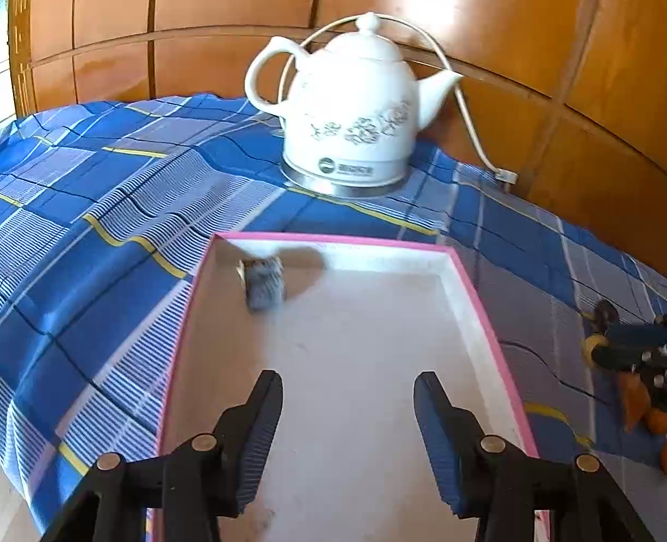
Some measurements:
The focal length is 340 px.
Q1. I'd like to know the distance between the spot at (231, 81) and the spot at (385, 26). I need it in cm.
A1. 30.1

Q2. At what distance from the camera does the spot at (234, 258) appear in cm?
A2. 24.4

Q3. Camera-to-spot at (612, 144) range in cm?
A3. 35.0

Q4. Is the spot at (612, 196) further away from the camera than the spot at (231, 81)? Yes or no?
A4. No.

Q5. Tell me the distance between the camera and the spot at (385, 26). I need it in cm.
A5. 39.1

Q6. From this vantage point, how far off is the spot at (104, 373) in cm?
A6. 17.0

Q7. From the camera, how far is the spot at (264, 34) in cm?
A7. 45.9

